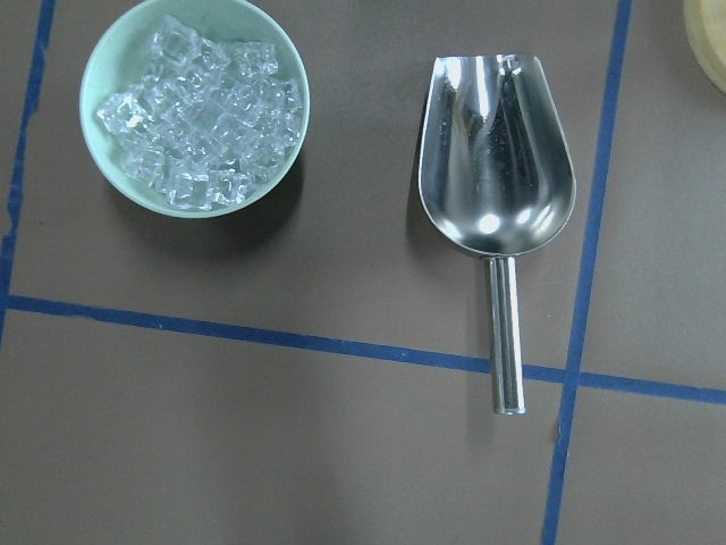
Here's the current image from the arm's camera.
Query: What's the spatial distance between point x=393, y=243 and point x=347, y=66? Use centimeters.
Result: 12.9 cm
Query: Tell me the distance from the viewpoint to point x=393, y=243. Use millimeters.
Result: 368 mm
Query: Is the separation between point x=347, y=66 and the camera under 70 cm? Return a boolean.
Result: true
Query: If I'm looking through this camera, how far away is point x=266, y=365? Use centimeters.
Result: 36.6 cm
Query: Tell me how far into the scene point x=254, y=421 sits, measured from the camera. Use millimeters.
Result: 366 mm
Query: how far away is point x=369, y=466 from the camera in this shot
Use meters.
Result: 0.367 m
